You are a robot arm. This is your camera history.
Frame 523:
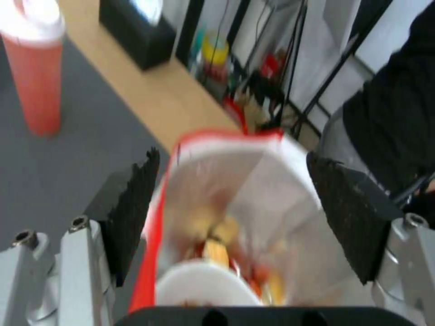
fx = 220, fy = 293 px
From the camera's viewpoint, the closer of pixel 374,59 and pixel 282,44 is pixel 374,59.
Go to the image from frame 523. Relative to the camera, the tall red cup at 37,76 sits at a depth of 0.4m.
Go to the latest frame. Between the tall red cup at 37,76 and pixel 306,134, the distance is 2.5m.
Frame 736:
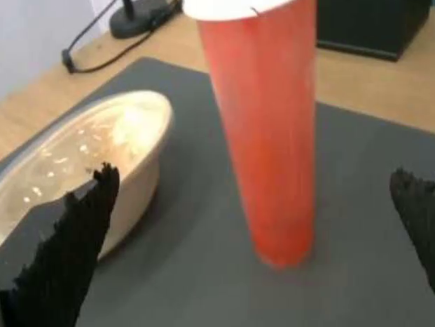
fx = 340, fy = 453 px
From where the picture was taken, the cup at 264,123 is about 0.2m away.
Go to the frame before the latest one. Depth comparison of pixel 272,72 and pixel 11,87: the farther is pixel 272,72.
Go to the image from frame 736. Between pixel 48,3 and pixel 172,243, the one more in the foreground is pixel 172,243.
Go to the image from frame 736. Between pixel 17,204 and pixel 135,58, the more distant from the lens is pixel 135,58.
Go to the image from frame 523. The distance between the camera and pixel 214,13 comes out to 1.1m.
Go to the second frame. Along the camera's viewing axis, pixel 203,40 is 0.2m out.
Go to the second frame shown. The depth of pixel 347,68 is 0.5m.
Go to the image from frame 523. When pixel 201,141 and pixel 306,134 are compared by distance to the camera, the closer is pixel 201,141.
